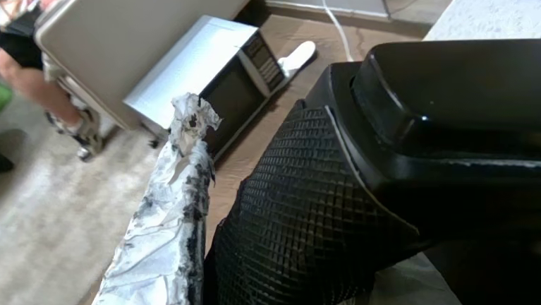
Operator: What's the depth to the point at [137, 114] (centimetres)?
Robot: 176.6
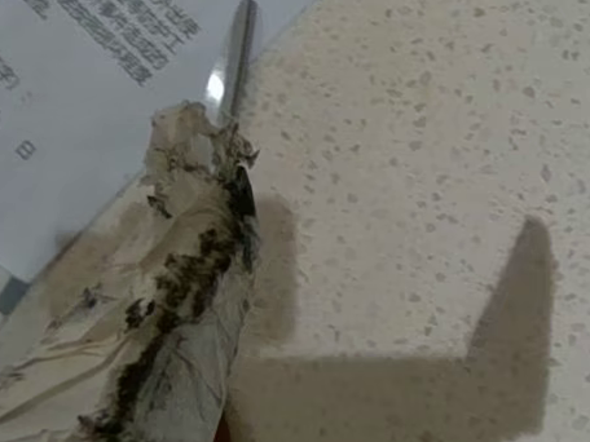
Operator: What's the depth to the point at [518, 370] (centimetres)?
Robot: 27.3
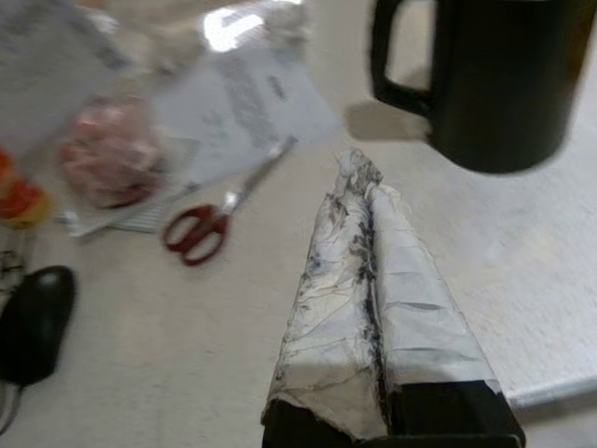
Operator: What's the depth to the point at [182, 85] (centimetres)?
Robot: 65.0
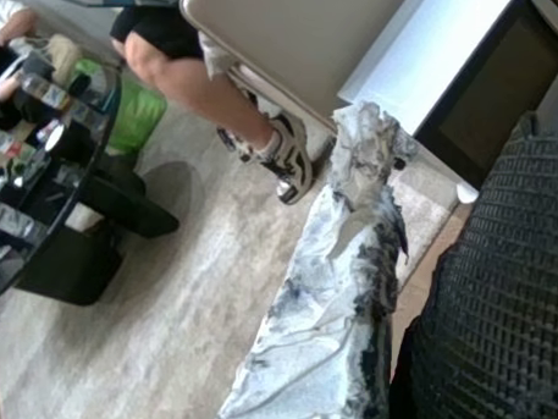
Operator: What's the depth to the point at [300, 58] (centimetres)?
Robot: 183.1
